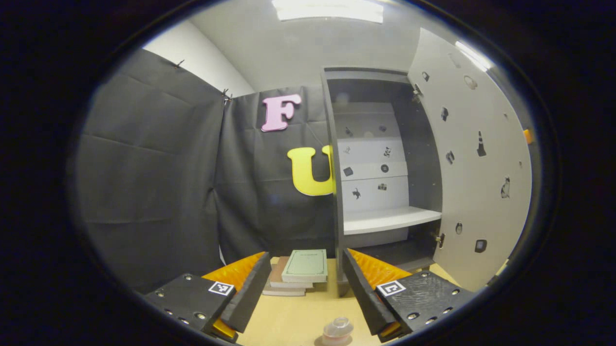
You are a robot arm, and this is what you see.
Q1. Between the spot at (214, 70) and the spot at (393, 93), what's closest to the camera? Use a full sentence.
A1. Of the spot at (393, 93) and the spot at (214, 70), the one nearer the lens is the spot at (393, 93).

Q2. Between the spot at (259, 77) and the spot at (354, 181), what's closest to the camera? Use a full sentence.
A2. Of the spot at (354, 181) and the spot at (259, 77), the one nearer the lens is the spot at (354, 181).

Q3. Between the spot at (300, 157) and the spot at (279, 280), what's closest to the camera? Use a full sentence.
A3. Of the spot at (279, 280) and the spot at (300, 157), the one nearer the lens is the spot at (279, 280).

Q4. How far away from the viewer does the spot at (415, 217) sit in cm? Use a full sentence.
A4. The estimated depth of the spot at (415, 217) from the camera is 42.9 cm.

